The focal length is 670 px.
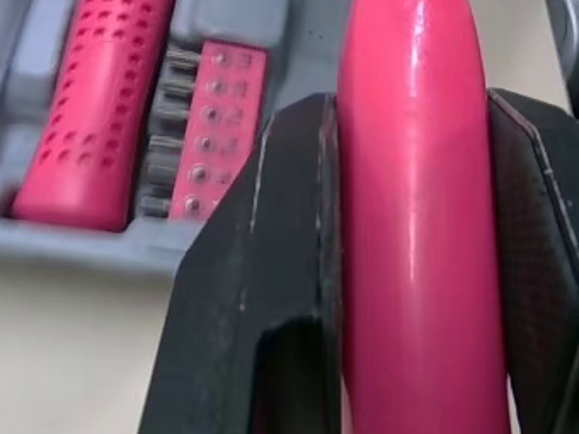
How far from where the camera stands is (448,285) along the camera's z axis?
0.073 meters

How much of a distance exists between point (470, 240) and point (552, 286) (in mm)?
15

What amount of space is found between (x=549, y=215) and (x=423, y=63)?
29mm

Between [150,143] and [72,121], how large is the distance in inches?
0.74

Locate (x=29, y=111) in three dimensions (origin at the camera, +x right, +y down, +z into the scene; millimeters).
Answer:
(-64, -27, 173)

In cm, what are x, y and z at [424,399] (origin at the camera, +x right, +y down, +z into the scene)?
(1.4, 1.9, 7.1)

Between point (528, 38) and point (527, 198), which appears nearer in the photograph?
point (527, 198)

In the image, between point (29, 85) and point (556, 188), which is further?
point (29, 85)

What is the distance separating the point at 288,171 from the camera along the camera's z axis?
7.2 cm

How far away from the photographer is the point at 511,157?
76mm

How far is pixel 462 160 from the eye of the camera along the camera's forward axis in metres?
0.078

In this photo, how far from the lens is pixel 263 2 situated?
0.593 ft

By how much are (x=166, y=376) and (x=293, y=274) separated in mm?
14

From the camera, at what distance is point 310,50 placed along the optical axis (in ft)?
0.613

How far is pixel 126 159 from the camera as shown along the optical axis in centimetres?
16.4

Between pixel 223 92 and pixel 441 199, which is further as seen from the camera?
pixel 223 92

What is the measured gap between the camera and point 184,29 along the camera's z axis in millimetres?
175

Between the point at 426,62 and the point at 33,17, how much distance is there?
0.433ft

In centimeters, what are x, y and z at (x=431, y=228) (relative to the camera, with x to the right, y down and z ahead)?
(1.6, 0.1, 7.5)

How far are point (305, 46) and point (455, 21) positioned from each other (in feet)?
0.339

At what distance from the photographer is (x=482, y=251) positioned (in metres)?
0.075
